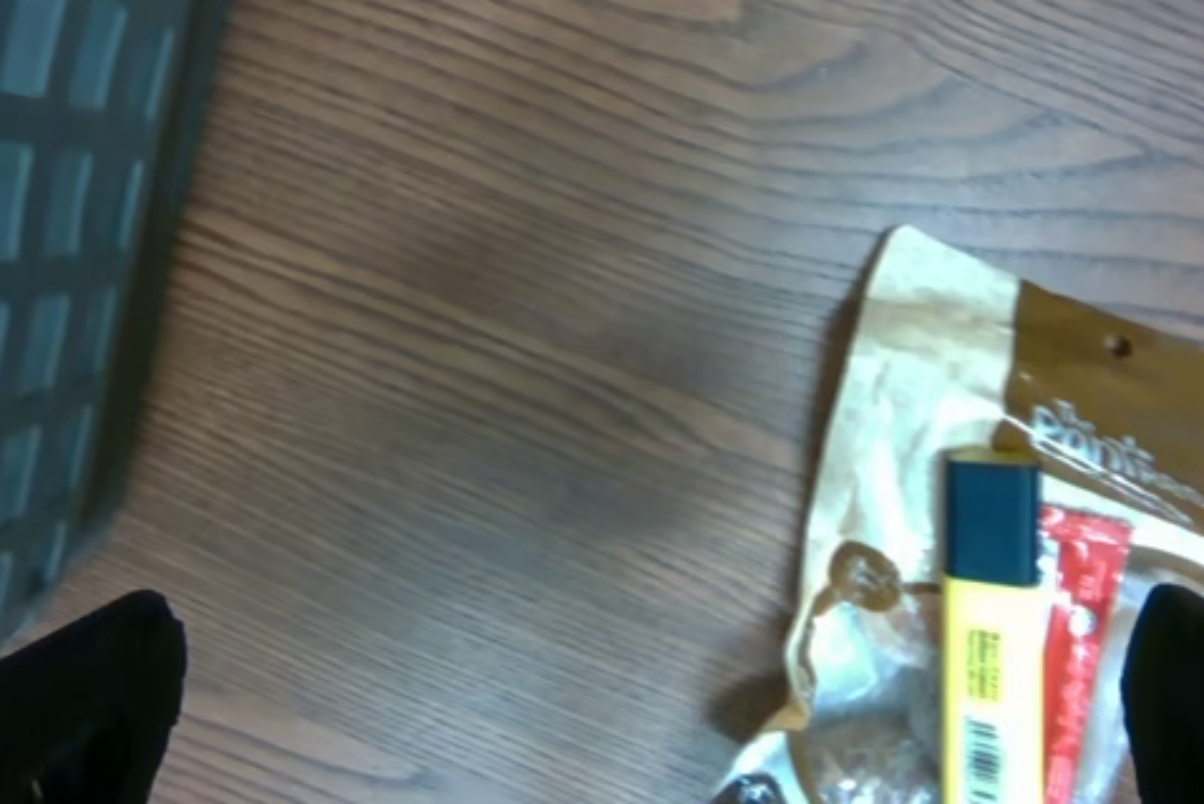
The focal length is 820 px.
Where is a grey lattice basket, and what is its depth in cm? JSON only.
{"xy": [18, 13], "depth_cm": 16.1}
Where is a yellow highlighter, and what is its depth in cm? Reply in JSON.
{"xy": [998, 603], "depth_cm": 22.2}
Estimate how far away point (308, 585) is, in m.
0.287
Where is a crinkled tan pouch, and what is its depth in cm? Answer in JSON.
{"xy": [1182, 447], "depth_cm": 23.5}
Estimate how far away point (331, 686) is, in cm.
29.1
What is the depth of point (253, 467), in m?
0.282
